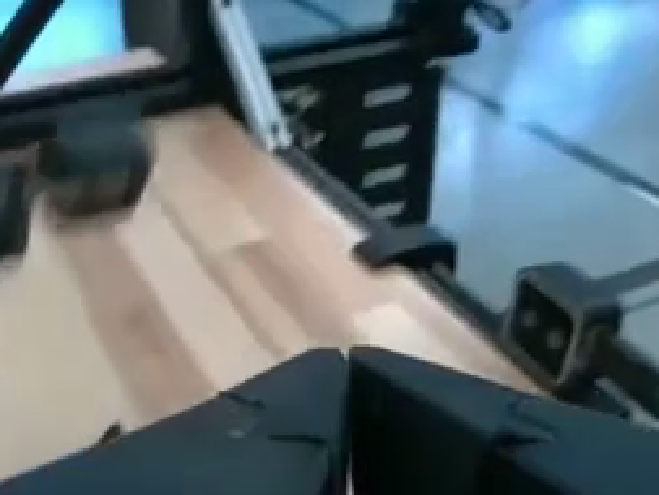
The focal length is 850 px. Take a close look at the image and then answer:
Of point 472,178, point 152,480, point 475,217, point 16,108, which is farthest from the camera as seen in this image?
point 472,178

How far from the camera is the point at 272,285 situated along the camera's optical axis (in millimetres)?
497

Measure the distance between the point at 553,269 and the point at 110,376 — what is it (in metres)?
0.225

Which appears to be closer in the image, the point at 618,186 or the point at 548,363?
the point at 548,363

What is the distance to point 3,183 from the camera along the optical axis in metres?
0.262

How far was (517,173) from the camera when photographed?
98.36 inches

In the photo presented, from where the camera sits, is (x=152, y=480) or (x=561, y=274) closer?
(x=152, y=480)

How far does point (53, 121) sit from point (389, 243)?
0.323 meters

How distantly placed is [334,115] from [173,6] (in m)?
0.183

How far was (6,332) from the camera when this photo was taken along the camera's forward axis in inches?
17.98

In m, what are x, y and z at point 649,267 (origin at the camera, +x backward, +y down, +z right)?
(-2.073, 0.046, 0.761)

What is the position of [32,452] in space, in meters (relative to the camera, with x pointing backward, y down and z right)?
(-0.379, 0.094, -0.137)

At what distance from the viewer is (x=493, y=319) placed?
18.39 inches

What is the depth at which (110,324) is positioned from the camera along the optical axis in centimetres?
46.4

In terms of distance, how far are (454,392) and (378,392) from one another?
0.041ft

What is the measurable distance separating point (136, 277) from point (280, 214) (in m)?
0.113

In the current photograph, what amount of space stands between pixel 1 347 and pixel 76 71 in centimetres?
38.5

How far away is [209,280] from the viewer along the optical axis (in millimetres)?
503

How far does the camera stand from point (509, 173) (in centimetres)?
249.9

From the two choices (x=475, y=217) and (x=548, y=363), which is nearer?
(x=548, y=363)

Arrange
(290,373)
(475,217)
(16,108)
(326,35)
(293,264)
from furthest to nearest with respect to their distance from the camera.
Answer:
1. (475,217)
2. (326,35)
3. (16,108)
4. (293,264)
5. (290,373)

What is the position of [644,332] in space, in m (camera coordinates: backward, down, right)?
(-1.852, 0.181, 0.669)

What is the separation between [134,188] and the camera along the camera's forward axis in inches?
11.29
